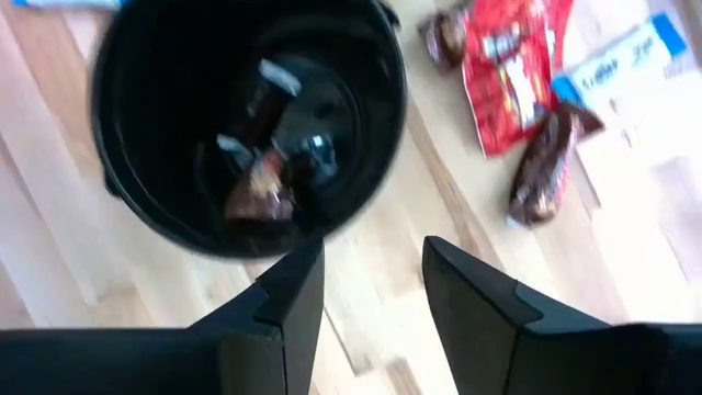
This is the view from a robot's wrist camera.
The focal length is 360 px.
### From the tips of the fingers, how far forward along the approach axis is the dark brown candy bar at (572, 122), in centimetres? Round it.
Approximately 16cm.

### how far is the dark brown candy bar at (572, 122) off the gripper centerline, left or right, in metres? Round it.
0.15m right.

